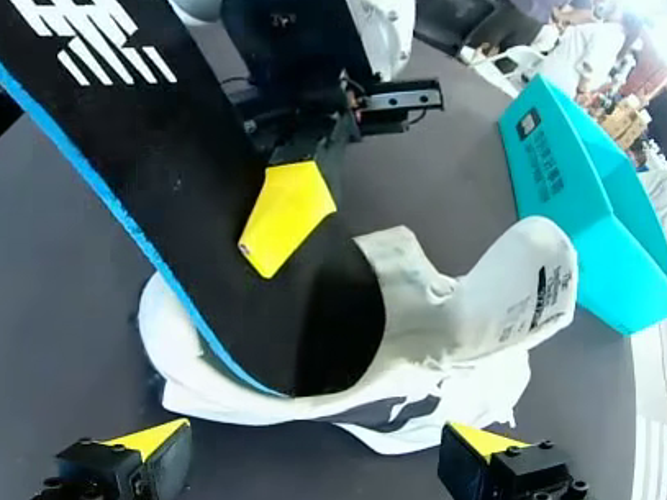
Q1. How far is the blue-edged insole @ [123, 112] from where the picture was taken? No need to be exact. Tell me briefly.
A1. Its depth is about 7 cm.

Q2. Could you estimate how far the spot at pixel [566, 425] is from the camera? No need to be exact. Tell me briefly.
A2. About 29 cm from the camera.

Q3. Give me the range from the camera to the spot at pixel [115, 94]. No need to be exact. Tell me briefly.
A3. That's 7 cm.

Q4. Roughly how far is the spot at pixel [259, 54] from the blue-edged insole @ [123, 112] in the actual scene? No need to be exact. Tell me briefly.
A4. Straight line: 11 cm.

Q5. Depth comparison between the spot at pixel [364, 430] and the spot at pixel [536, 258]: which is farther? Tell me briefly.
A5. The spot at pixel [364, 430].

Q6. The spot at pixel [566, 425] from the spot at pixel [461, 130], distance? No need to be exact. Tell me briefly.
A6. About 44 cm, straight-line.

